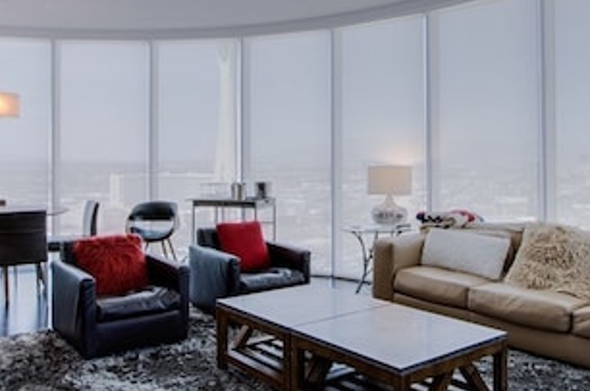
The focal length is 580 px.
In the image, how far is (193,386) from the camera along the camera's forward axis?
3.43 m

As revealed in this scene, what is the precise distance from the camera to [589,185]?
181 inches

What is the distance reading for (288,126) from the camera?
6834 millimetres

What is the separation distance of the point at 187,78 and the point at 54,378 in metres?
4.49

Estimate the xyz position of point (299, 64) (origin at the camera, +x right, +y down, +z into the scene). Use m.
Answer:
(0.06, -1.56, 6.75)

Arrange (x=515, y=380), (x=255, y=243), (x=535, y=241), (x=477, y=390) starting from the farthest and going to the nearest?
(x=255, y=243) > (x=535, y=241) > (x=515, y=380) > (x=477, y=390)

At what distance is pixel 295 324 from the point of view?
3147 mm

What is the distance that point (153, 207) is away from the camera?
6.68 meters

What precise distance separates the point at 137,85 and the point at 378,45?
3.11 metres

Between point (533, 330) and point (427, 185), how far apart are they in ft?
7.52

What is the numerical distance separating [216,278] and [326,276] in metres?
2.19

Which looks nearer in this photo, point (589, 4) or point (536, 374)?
point (536, 374)

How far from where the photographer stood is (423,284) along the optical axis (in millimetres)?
4409

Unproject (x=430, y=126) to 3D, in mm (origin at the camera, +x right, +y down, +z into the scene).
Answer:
(1371, -708, 5738)

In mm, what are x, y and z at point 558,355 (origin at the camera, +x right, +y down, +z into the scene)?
(1634, 980, 3614)

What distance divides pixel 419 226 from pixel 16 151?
4867 mm

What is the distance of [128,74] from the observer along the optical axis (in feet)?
24.0

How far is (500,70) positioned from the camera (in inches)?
203

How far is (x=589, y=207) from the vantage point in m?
4.61

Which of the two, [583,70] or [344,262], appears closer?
[583,70]

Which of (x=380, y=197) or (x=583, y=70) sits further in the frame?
(x=380, y=197)

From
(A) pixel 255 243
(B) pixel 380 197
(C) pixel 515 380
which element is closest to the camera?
(C) pixel 515 380

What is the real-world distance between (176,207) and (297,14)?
2611 mm
